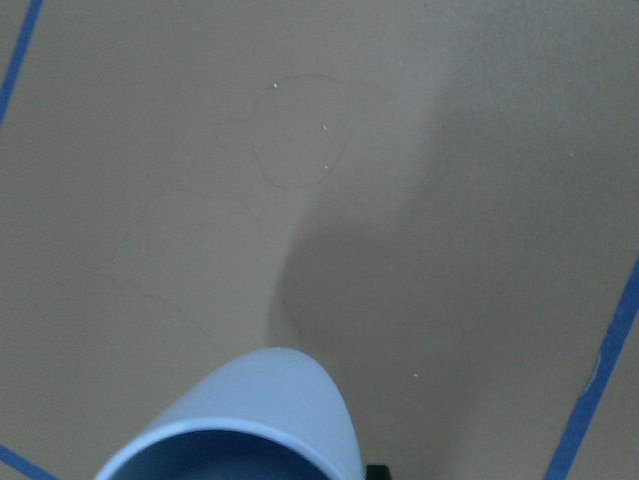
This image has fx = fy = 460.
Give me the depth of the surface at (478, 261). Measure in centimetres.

It's roughly 25 centimetres from the lens.

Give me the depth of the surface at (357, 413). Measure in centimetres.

It's roughly 26 centimetres from the lens.

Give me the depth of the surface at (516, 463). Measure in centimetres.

It's roughly 25 centimetres from the lens.

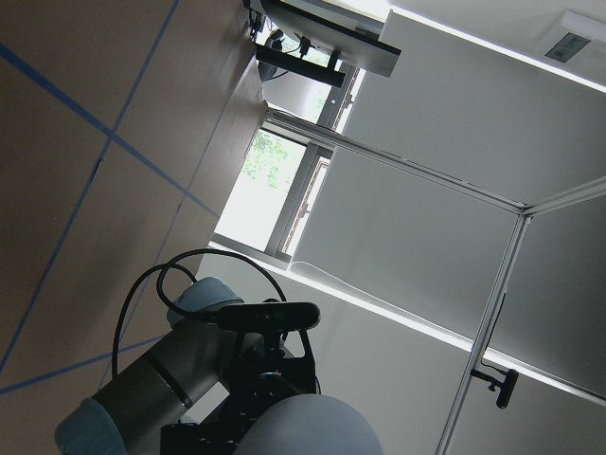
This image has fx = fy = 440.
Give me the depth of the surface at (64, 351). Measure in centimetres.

It's roughly 75 centimetres from the lens.

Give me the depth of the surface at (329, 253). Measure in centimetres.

It's roughly 249 centimetres from the lens.

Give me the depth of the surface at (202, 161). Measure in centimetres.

It's roughly 103 centimetres from the lens.

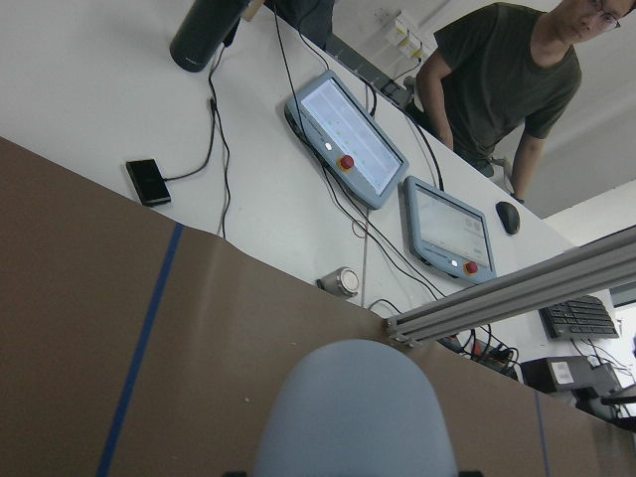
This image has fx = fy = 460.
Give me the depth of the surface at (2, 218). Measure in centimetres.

It's roughly 44 centimetres from the lens.

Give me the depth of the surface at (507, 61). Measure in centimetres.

It's roughly 150 centimetres from the lens.

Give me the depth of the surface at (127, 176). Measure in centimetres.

It's roughly 67 centimetres from the lens.

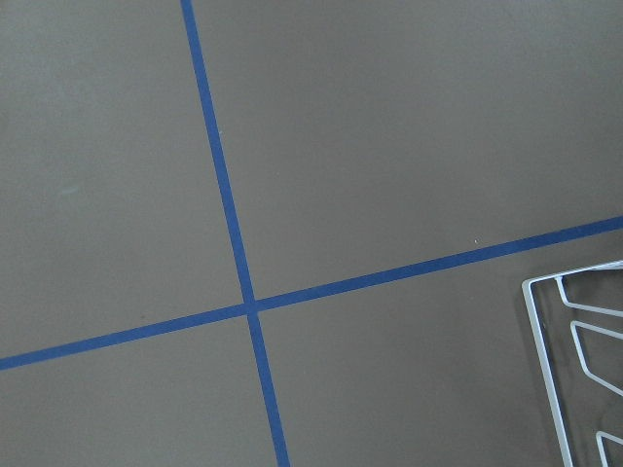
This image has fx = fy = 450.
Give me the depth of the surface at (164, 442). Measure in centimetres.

It's roughly 40 centimetres from the lens.

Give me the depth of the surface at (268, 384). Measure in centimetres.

It's roughly 40 centimetres from the lens.

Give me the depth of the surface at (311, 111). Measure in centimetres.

It's roughly 41 centimetres from the lens.

